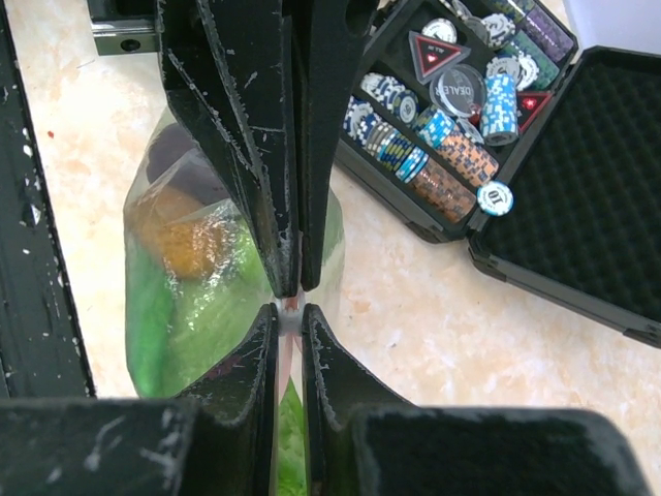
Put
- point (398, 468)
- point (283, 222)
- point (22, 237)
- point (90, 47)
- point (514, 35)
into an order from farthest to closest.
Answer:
point (514, 35)
point (90, 47)
point (22, 237)
point (283, 222)
point (398, 468)

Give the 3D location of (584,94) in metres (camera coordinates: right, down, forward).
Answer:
(0.312, -0.189, 0.565)

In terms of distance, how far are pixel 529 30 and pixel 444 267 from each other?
299mm

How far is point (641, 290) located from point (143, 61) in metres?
0.544

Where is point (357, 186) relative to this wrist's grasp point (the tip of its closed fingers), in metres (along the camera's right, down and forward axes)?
(0.043, -0.091, 0.364)

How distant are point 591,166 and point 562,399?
286mm

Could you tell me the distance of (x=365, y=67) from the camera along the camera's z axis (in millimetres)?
475

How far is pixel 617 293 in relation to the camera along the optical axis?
0.442 m

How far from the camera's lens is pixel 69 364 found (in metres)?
0.391

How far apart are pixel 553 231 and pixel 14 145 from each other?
0.548m

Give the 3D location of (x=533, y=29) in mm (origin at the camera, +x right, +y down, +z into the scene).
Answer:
(241, -261, 544)

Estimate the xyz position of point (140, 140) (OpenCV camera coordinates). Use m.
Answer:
(-0.192, -0.109, 0.440)

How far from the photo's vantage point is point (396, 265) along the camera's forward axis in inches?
20.30

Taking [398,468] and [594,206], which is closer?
[398,468]

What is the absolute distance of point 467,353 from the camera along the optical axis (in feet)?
1.747

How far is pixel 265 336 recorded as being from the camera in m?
0.110

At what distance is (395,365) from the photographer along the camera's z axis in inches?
19.68

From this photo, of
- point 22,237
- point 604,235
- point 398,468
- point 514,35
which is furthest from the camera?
point 514,35

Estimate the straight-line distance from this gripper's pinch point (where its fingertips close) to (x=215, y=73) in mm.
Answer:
77

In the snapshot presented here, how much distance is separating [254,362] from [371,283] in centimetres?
41.5

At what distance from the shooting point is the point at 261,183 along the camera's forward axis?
0.117 m

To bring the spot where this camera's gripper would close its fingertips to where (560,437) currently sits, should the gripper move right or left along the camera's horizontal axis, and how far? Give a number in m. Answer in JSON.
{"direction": "right", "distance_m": 0.029}

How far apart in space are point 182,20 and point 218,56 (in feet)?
0.094

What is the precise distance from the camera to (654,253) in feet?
1.487

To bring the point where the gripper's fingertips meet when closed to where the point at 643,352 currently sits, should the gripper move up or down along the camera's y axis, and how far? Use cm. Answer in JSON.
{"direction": "down", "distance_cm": 12.2}

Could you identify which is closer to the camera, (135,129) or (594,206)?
(135,129)
